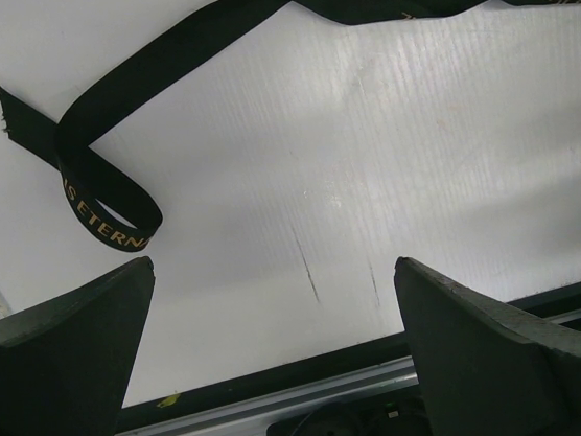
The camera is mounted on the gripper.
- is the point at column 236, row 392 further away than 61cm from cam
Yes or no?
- No
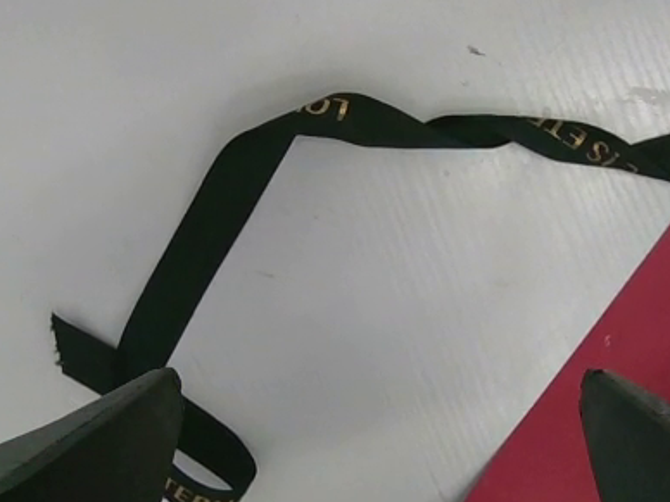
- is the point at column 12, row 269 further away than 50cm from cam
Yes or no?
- No
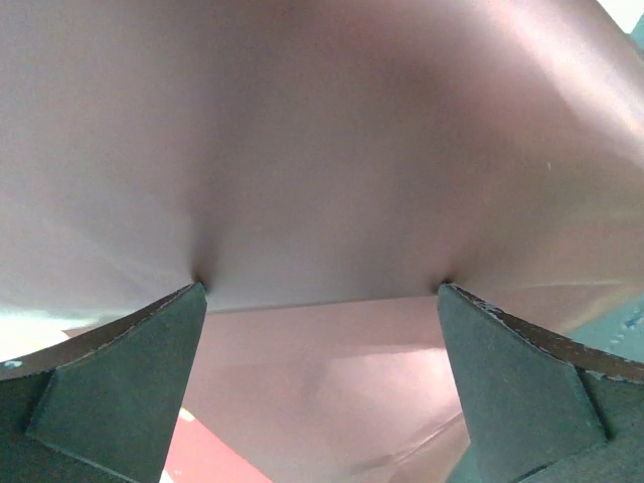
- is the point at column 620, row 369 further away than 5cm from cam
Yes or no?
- Yes
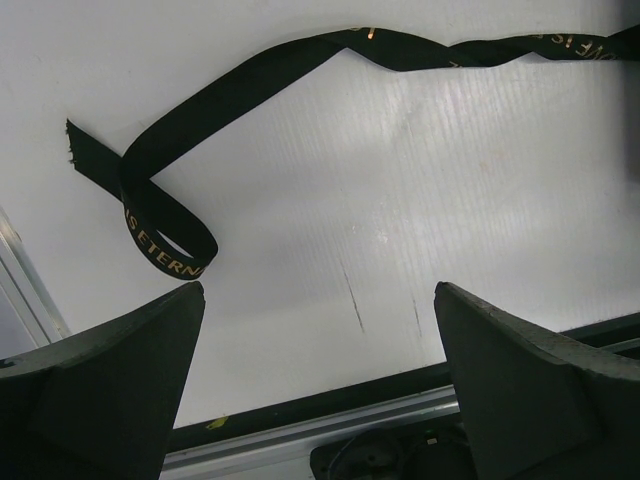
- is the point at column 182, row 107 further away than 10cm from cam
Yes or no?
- Yes
